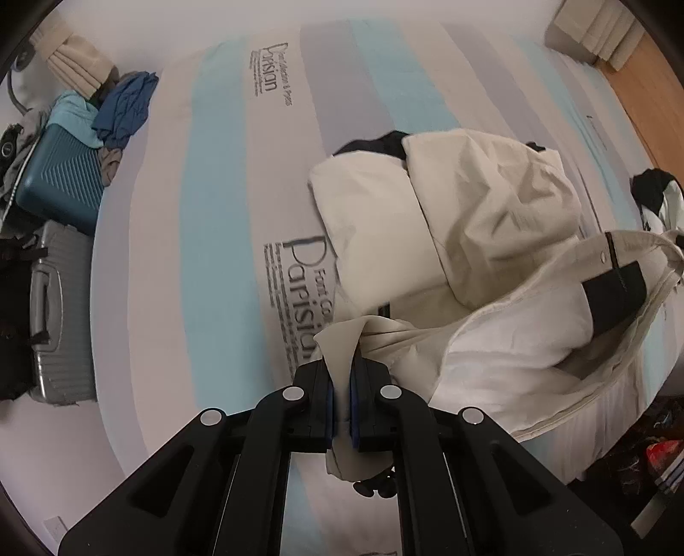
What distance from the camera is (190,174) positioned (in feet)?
1.412

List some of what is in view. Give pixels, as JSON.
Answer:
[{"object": "teal ribbed hard-shell suitcase", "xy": [58, 180]}]

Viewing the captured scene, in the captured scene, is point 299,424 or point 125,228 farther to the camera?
point 125,228

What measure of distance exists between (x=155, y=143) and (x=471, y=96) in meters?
0.752

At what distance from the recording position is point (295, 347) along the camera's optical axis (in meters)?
0.351

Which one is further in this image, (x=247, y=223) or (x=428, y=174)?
(x=247, y=223)

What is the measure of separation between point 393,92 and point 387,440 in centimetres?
59.3

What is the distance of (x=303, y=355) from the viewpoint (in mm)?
348

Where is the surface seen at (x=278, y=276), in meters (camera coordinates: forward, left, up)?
(0.372, 0.089, 0.008)

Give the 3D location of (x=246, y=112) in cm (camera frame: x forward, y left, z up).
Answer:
(44.7, 19.6, 35.7)

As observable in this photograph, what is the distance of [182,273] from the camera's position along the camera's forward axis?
385mm

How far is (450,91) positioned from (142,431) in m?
0.948

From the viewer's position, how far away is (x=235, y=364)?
349mm

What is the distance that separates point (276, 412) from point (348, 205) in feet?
0.978

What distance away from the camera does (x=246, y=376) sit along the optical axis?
0.344 meters

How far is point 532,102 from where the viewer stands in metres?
0.427

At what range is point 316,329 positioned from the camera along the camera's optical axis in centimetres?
35.4

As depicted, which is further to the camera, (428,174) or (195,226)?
(195,226)
